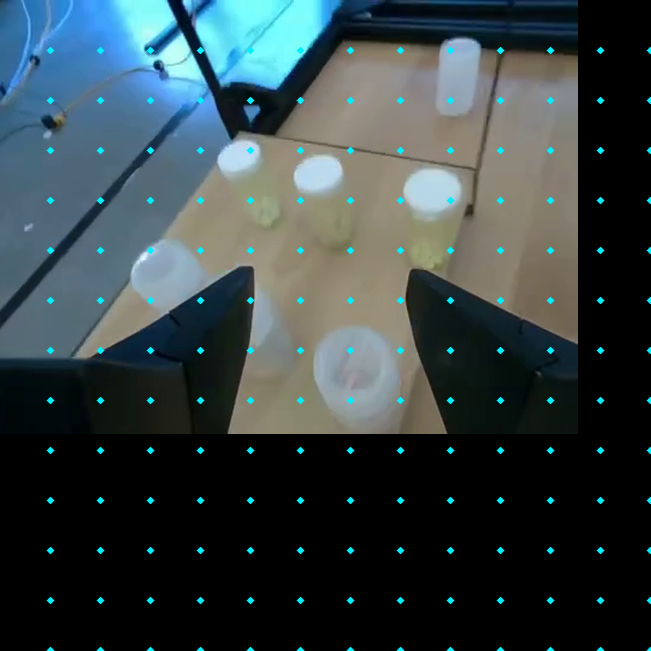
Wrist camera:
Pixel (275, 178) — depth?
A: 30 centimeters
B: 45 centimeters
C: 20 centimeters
A
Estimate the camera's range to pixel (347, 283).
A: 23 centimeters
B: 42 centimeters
A
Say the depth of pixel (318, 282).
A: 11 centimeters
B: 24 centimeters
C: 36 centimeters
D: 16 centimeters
B
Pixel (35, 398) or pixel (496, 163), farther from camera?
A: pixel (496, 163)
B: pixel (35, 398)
A
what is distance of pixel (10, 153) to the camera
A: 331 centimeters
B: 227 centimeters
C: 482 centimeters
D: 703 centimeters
B
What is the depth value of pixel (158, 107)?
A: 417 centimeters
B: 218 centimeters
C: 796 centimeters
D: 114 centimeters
B
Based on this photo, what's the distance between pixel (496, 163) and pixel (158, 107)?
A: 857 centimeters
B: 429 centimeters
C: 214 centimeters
C
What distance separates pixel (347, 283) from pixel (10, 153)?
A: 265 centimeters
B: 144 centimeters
A
